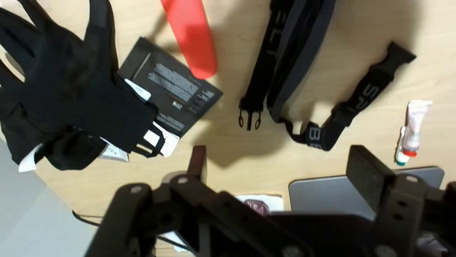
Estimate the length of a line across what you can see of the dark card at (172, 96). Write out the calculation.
Actual size ≈ 12.6 cm
Opposite edges: (124, 61), (201, 117)
Apparent size = √((201 − 124)² + (117 − 61)²) = 95 px
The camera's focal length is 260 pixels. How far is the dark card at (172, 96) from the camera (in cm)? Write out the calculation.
Distance from the camera = focal length × actual size ÷ apparent size = 260 × 12.6 ÷ 95 = 34.5 cm
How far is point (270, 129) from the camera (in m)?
0.39
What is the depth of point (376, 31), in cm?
29.7
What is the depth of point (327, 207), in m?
0.49
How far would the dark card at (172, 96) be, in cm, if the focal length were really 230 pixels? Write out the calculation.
Distance from the camera = focal length × actual size ÷ apparent size = 230 × 12.6 ÷ 95 = 30.5 cm
